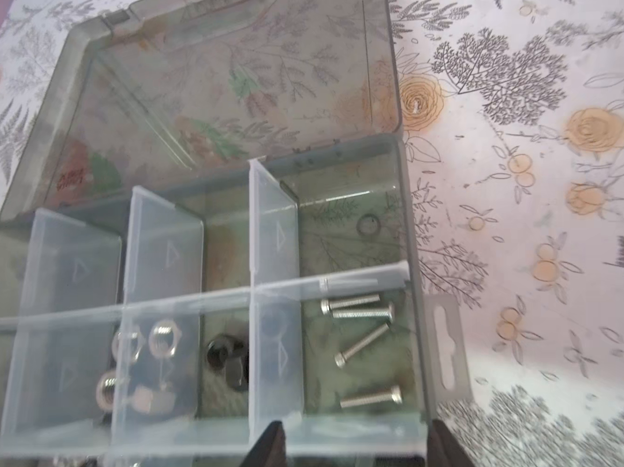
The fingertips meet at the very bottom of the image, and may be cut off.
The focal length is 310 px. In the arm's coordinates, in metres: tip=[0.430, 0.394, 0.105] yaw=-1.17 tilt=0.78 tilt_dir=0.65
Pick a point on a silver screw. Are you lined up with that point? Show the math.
Silver screw: pixel (341, 357)
Spot straight below the gripper: (394, 407)
Offset right in the image ≈ -0.031 m
Offset up in the image ≈ 0.025 m
Image right, in the arm's axes = (cos(yaw), sin(yaw)) = (cos(-1.17), sin(-1.17)) = (0.390, -0.921)
Image up, in the arm's axes = (-sin(yaw), cos(yaw)) = (0.921, 0.390)
Move = offset right × image right + offset up × image up = -0.031 × (0.390, -0.921) + 0.025 × (0.921, 0.390) = (0.011, 0.038) m
Target = tip + move = (0.430, 0.394) + (0.011, 0.038) = (0.441, 0.432) m
Distance to move = √(0.011² + 0.038²) = 0.040 m
Lined up (within 0.02 m)? 0.040 ≥ 0.02, so no
